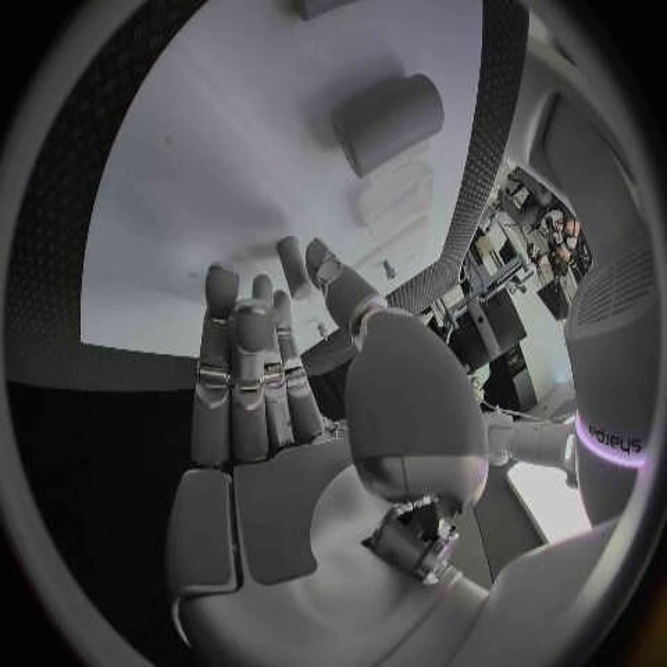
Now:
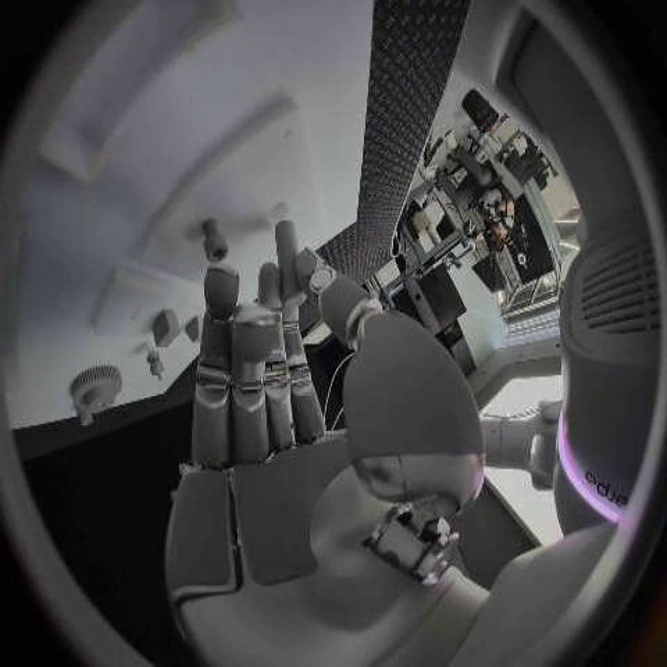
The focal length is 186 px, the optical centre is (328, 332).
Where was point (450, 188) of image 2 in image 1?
[513, 209]
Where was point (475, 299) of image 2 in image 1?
[541, 327]
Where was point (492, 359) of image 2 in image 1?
[555, 393]
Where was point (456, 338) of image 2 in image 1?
[520, 368]
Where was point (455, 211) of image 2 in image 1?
[518, 233]
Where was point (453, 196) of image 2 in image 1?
[516, 217]
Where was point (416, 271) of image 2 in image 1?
[479, 294]
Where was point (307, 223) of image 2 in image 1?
[414, 260]
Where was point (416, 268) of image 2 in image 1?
[480, 292]
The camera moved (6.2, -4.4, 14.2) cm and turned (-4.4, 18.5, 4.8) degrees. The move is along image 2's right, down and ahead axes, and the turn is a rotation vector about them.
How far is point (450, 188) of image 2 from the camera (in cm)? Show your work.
Same point in image 1: (513, 209)
Lens distortion: too large to triangulate
Depth: about 167.3 cm
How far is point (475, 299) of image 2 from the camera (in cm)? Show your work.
Same point in image 1: (541, 327)
Lens distortion: too large to triangulate
Depth: about 263.5 cm
